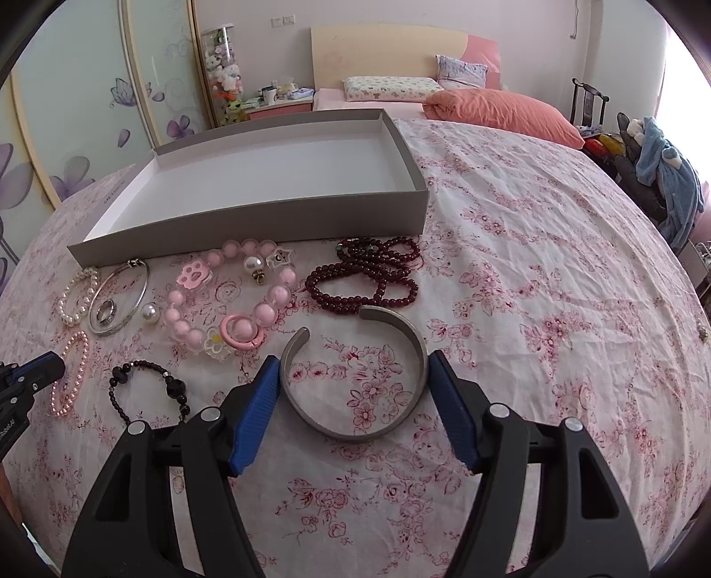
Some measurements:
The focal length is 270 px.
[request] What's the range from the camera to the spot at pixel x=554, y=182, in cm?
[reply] 24.2 cm
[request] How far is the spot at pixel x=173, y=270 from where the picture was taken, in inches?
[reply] 6.5 in
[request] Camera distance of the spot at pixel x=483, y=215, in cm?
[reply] 19.4 cm
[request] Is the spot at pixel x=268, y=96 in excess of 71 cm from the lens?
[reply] yes
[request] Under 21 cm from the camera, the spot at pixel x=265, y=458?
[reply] yes
